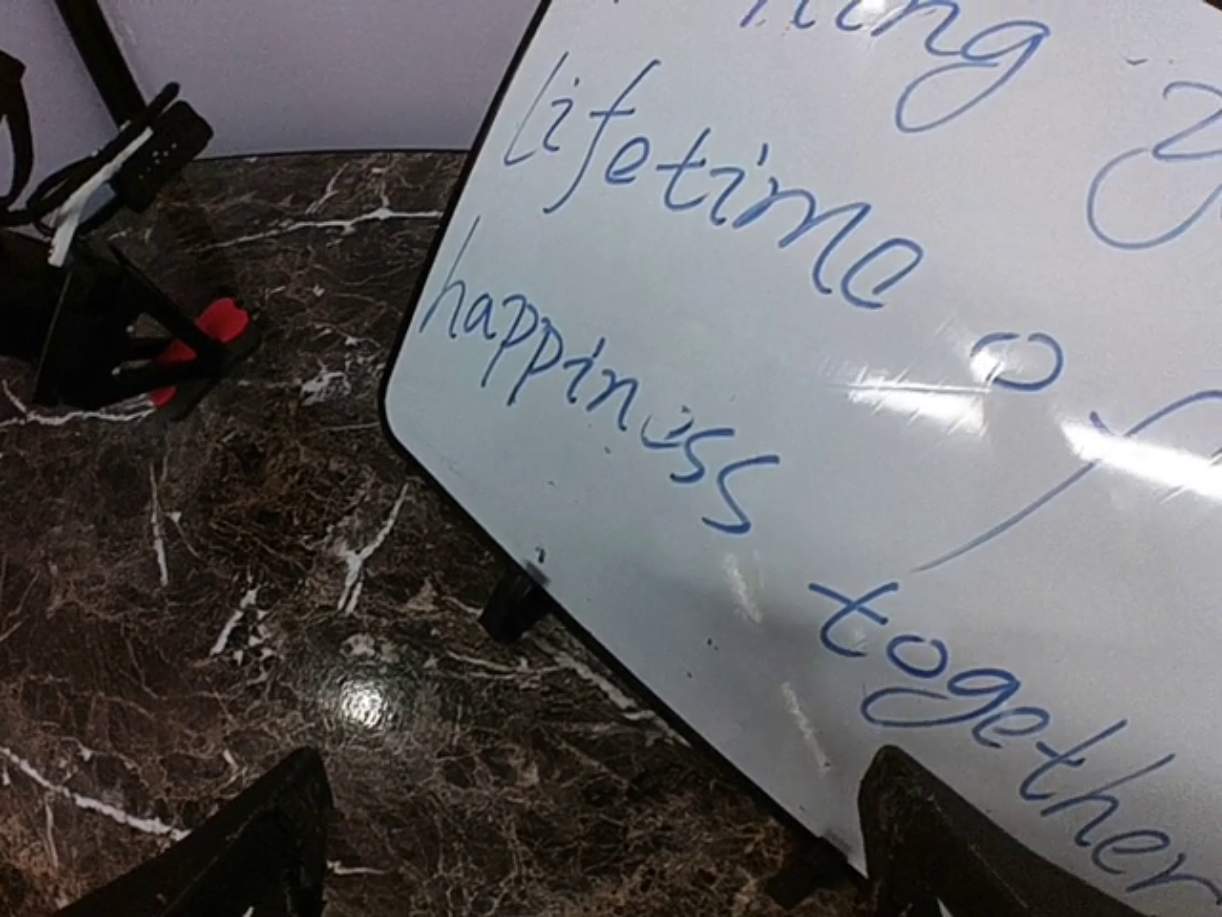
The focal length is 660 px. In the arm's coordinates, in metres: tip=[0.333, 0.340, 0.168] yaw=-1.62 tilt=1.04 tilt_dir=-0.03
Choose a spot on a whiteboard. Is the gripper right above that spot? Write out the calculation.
Whiteboard: at (812, 342)
Where the gripper would land: (618, 828)
Error right in the image ≈ 0.062 m
Error up in the image ≈ 0.121 m
Image right, in the arm's axes = (cos(yaw), sin(yaw)) = (cos(-1.62), sin(-1.62)) = (-0.049, -0.999)
Image up, in the arm's axes = (-sin(yaw), cos(yaw)) = (0.999, -0.049)
Move = error right · image right + error up · image up = 0.062 · (-0.049, -0.999) + 0.121 · (0.999, -0.049) = (0.118, -0.068) m
Goal = tip + move = (0.333, 0.340) + (0.118, -0.068) = (0.451, 0.272) m
Distance to move = √(0.118² + (-0.068)²) = 0.136 m
Lined up (within 0.02 m)? 0.136 ≥ 0.02, so no
